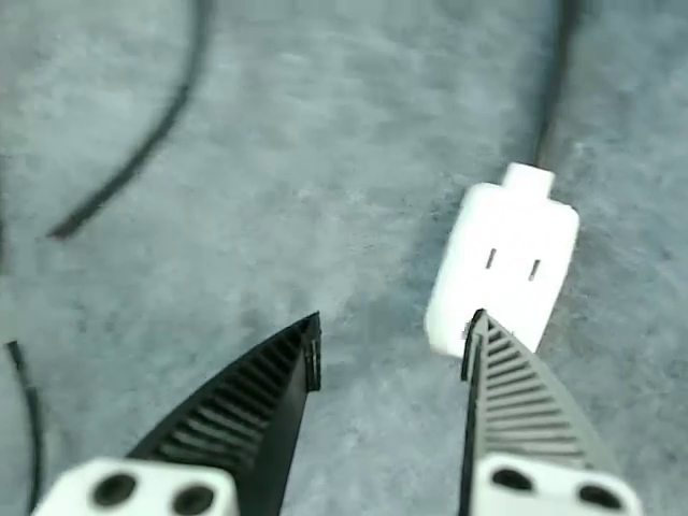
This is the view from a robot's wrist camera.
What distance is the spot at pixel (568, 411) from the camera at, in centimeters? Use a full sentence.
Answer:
Measured from the camera, the spot at pixel (568, 411) is 8.9 centimeters away.
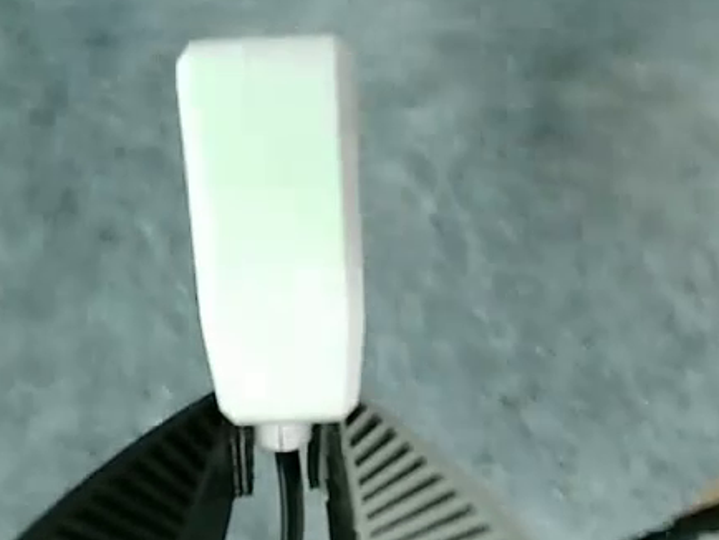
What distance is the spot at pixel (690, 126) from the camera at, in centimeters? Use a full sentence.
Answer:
Measured from the camera, the spot at pixel (690, 126) is 15.8 centimeters away.
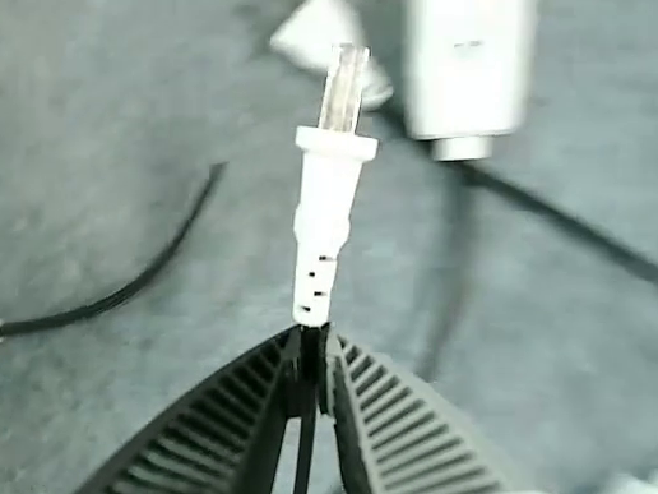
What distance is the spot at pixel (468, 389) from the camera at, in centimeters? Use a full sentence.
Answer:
Measured from the camera, the spot at pixel (468, 389) is 20.6 centimeters away.
